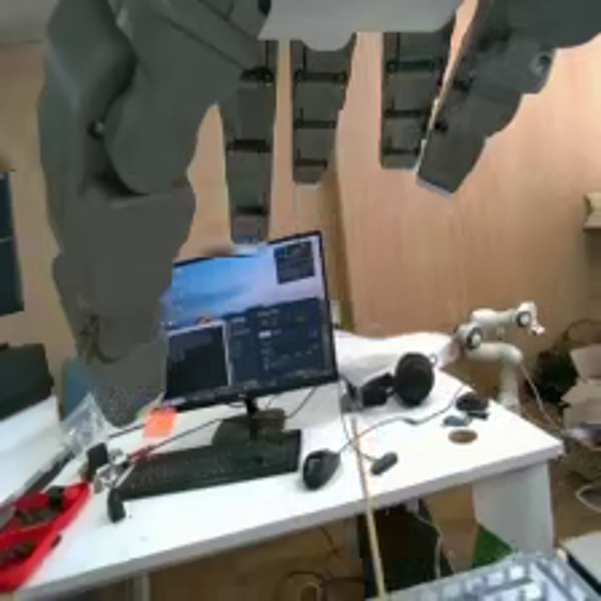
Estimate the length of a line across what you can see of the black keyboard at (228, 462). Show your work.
Real size ≈ 43.1 cm
Endpoints: (123, 481), (300, 450)
Apparent size = √((300 − 123)² + (481 − 450)²) = 180 px
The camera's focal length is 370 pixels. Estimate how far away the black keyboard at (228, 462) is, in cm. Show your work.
Depth = focal length × real size ÷ apparent size = 370 × 43.1 ÷ 180 = 88.6 cm
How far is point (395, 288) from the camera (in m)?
2.561
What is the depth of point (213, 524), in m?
0.685
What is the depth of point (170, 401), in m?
1.030
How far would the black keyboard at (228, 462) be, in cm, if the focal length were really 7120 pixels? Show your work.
Depth = focal length × real size ÷ apparent size = 7120 × 43.1 ÷ 180 = 1704.8 cm
